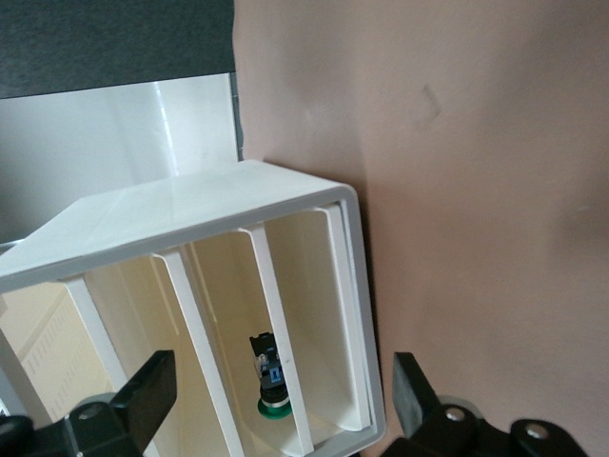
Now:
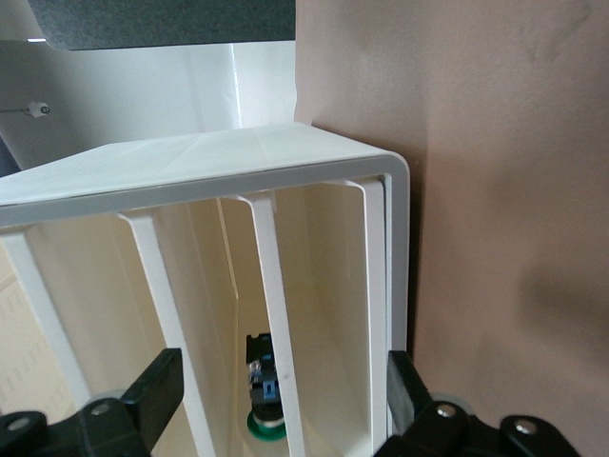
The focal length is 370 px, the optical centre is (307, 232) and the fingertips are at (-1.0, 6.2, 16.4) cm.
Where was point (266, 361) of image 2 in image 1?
[270, 352]
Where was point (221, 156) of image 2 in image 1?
[213, 199]
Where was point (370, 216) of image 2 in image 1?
[334, 231]
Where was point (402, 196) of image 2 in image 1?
[355, 214]
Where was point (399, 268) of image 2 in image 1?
[359, 266]
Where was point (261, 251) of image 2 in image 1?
[260, 266]
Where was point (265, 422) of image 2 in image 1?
[272, 403]
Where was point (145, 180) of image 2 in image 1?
[172, 225]
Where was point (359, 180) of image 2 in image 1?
[323, 206]
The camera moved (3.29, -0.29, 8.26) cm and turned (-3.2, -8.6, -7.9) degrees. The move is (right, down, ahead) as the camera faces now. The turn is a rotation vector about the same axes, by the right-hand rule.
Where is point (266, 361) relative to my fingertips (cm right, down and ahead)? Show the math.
Match in image 1: (270, 352)
Lens distortion: small
Without the rotation = (270, 352) rotated by (3.2, 8.6, 7.9) degrees = (311, 327)
Parallax in x = 311 − 266 = 45 px
Pixels from centre = 311 − 307 = 4 px
Depth = (focal length × move right − pixels from centre × move ahead) / parallax = (370 × 3.29 − 4 × 8.26) / 45 = (1217.3 − 33.04) / 45 = 1184.26 / 45 = 26.3 cm
Right of the camera = (x − centre x) × depth / focal length = (266 − 307) × 26.3 / 370 = -2.9 cm
Down from the camera = (y − centre y) × depth / focal length = (361 − 232) × 26.3 / 370 = 9.2 cm
From the fingertips = (right, down, depth) − fingertips = (-2.9, 9.2, 26.3) − (-1.0, 6.2, 16.4) = (-1.9, 3.0, 9.9) cm
Is that point where the fingertips would close? no
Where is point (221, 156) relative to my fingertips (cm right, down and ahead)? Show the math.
Match in image 1: (213, 199)
Lens distortion: small
Without the rotation = (213, 199) rotated by (3.2, 8.6, 7.9) degrees = (276, 171)
Parallax in x = 276 − 221 = 55 px
Pixels from centre = 276 − 307 = -31 px
Depth = (focal length × move right − pixels from centre × move ahead) / parallax = (370 × 3.29 − (-31) × 8.26) / 55 = (1217.3 − (-256.06)) / 55 = 1473.36 / 55 = 26.8 cm
Right of the camera = (x − centre x) × depth / focal length = (221 − 307) × 26.8 / 370 = -6.2 cm
Down from the camera = (y − centre y) × depth / focal length = (156 − 232) × 26.8 / 370 = -5.5 cm
From the fingertips = (right, down, depth) − fingertips = (-6.2, -5.5, 26.8) − (-1.0, 6.2, 16.4) = (-5.2, -11.7, 10.4) cm
Is that point where the fingertips would close? no
